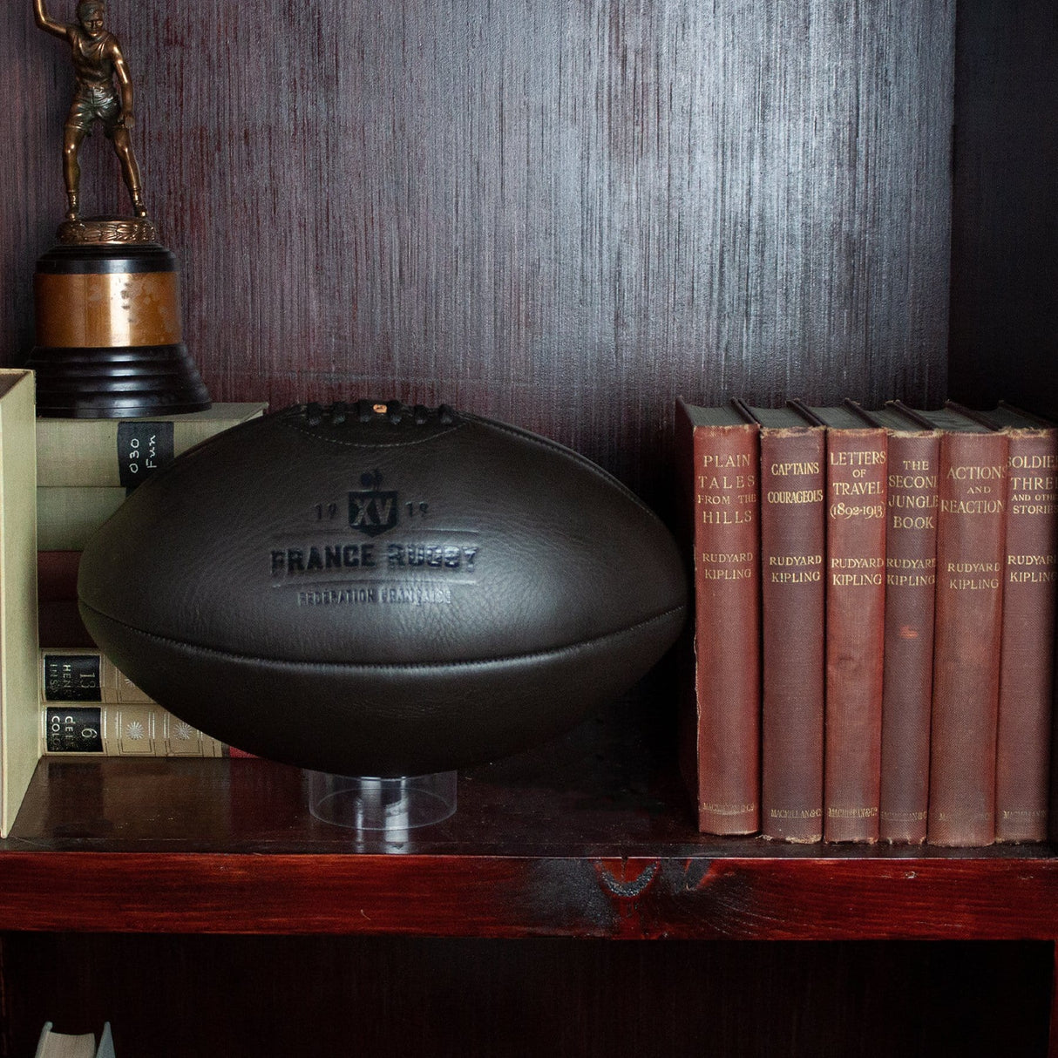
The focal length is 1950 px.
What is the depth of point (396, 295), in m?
1.136
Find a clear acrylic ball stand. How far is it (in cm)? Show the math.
Location: (382, 801)
Opposite edges: (309, 801), (455, 801)
Apparent size = 455 - 309 = 146 px
True size: about 7.2 cm
Distance from the camera = focal length * true size / apparent size = 1950 * 7.2 / 146 = 96.2 cm
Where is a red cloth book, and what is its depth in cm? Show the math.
Location: (723, 617)
Opposite edges: (721, 407), (730, 833)
Apparent size = sqrt((730 - 721)^2 + (833 - 407)^2) = 426 px
True size: about 20.3 cm
Distance from the camera = focal length * true size / apparent size = 1950 * 20.3 / 426 = 92.9 cm
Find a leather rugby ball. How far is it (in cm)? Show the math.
Location: (383, 587)
Opposite edges: (78, 587), (683, 592)
Apparent size = sqrt((683 - 78)^2 + (592 - 587)^2) = 605 px
True size: about 26.6 cm
Distance from the camera = focal length * true size / apparent size = 1950 * 26.6 / 605 = 85.7 cm
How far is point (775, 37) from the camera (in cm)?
111.0
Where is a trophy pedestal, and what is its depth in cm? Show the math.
Location: (110, 326)
Opposite edges: (89, 220), (129, 417)
Apparent size = sqrt((129 - 89)^2 + (417 - 220)^2) = 201 px
True size: about 10.6 cm
Distance from the camera = focal length * true size / apparent size = 1950 * 10.6 / 201 = 102.8 cm
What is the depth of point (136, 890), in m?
0.910
